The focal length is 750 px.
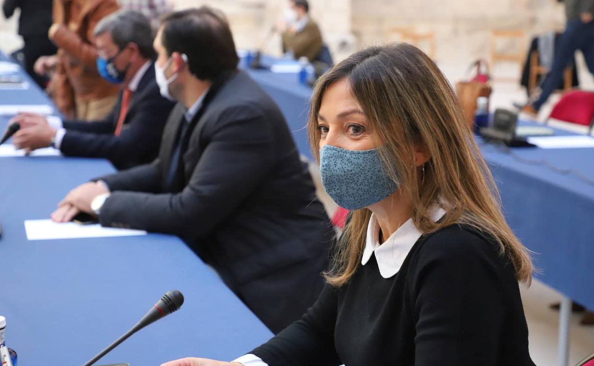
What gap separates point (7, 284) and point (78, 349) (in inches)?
14.9

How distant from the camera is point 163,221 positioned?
2.08m

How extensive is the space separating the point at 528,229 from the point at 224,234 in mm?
1220

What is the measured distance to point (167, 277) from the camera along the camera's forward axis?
1.71 meters

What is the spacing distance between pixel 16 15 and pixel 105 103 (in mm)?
7035

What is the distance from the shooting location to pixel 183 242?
2.03m

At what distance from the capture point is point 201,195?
82.1 inches

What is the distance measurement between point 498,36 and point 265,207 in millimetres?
10728

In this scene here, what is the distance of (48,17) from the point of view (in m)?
6.09

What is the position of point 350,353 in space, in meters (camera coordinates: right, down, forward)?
(0.09, 0.28, 1.22)

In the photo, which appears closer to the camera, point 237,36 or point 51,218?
point 51,218

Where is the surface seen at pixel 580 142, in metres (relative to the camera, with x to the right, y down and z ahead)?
(1.35, -0.19, 3.57)

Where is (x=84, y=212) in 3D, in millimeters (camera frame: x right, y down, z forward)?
(-617, 87, 2173)

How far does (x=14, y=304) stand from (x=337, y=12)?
9920 millimetres

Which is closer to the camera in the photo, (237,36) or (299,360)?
(299,360)

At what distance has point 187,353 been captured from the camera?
134cm

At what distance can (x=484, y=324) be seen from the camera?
997mm

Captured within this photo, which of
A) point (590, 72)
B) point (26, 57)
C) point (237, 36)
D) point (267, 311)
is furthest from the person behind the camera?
point (237, 36)

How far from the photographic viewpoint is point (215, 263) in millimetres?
2261

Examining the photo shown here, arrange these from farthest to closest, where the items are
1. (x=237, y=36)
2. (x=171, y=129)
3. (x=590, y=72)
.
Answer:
1. (x=237, y=36)
2. (x=590, y=72)
3. (x=171, y=129)

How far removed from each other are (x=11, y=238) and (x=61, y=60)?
2765 millimetres

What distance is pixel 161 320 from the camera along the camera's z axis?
147 centimetres

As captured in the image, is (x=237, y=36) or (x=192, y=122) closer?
(x=192, y=122)
